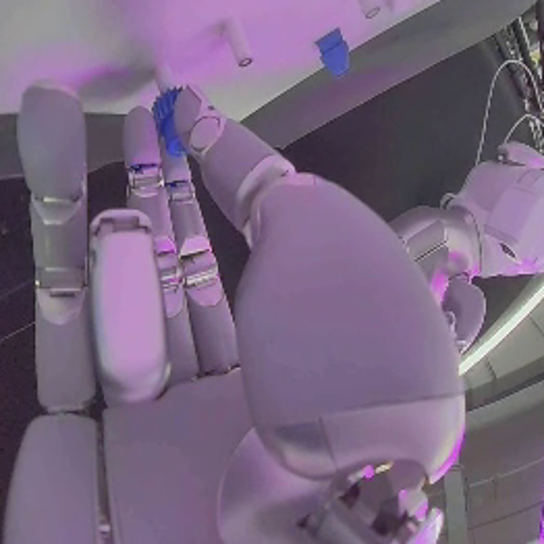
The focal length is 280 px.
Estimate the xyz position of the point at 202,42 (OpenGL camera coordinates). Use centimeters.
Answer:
(-3.2, 8.6, -11.0)

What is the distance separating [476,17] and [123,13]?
0.415 m

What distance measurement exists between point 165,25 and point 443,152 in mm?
723

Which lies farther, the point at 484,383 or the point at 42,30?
the point at 484,383

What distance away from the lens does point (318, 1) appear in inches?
4.60

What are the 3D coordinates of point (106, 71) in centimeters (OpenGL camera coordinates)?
(-7.0, 6.6, -9.2)

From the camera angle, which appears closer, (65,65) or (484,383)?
(65,65)

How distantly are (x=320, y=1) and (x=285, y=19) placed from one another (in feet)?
0.070

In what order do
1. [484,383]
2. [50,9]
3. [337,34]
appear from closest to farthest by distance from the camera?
[50,9] → [337,34] → [484,383]

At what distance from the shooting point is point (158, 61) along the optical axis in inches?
4.17

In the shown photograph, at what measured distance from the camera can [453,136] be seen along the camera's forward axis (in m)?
0.584

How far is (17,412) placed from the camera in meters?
0.426

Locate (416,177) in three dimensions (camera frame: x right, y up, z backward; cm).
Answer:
(38.5, 18.5, -67.0)

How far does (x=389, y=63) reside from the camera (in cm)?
31.4

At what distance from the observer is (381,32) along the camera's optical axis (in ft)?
0.637

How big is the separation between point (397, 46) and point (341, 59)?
154 mm

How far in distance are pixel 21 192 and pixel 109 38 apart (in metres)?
0.669

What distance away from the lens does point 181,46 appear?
0.343ft

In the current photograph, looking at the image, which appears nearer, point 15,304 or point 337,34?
point 337,34

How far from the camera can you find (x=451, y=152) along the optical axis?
1.981ft

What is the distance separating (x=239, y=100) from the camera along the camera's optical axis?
213mm

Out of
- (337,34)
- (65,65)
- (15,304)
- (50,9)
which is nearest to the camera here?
(50,9)
